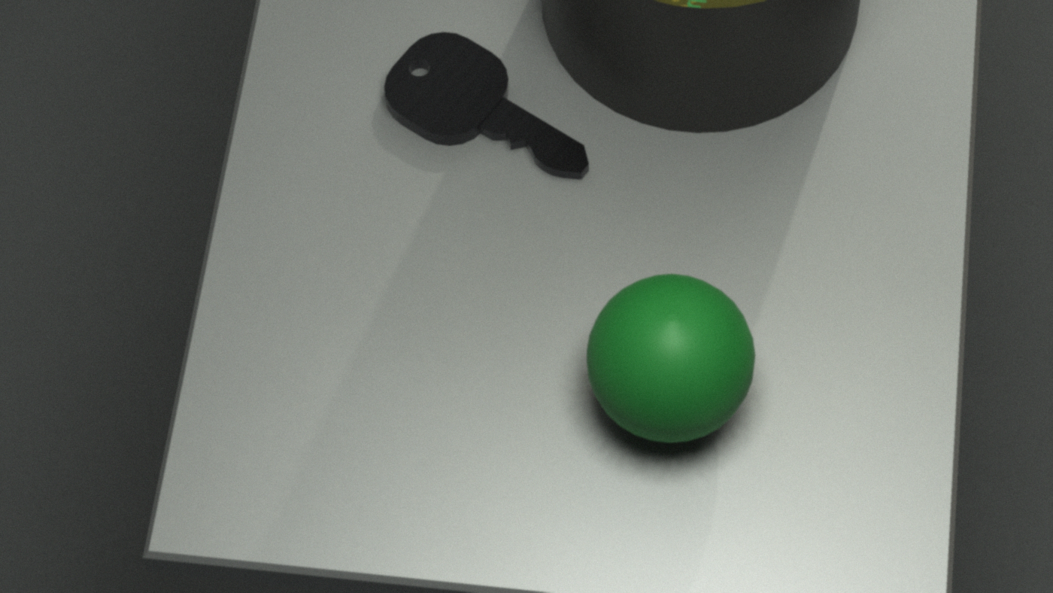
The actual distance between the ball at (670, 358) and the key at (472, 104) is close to 8cm.
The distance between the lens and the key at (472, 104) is 51cm.
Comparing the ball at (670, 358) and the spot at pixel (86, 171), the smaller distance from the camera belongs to the ball at (670, 358).
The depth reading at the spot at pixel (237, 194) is 51cm.
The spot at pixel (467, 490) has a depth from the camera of 48cm.
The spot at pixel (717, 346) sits 46cm from the camera.
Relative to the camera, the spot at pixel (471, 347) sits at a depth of 49cm.
